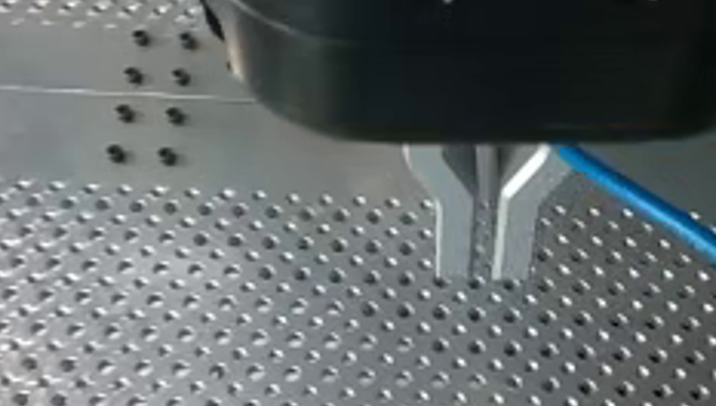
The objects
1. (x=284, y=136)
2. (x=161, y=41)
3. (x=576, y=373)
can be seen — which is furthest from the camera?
(x=161, y=41)

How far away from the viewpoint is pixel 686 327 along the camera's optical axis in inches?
20.20

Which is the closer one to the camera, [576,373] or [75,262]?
[576,373]

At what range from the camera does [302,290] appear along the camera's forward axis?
0.529m

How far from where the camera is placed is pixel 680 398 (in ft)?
1.614

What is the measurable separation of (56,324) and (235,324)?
3.84 inches

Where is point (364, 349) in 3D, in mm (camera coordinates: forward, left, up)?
(511, -3, -80)

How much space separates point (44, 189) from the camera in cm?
56.7

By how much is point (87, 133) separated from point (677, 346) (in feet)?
1.222

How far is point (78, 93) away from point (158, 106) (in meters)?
0.052

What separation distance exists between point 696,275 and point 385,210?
0.604ft

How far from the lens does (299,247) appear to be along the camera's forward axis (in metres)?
0.544

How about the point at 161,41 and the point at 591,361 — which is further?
the point at 161,41

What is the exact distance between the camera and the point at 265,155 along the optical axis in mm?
577

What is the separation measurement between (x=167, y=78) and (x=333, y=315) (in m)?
0.198

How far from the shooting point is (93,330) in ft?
1.710

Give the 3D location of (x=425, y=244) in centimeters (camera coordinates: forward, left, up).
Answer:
(54.3, -4.0, -2.4)

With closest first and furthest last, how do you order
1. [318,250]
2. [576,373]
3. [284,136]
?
[576,373] < [318,250] < [284,136]

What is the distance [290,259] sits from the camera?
0.540m

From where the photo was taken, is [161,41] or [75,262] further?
[161,41]

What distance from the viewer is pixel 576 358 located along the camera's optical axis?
50.5 centimetres

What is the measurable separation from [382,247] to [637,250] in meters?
0.149

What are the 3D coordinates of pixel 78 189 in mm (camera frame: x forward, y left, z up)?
(567, 166, 8)
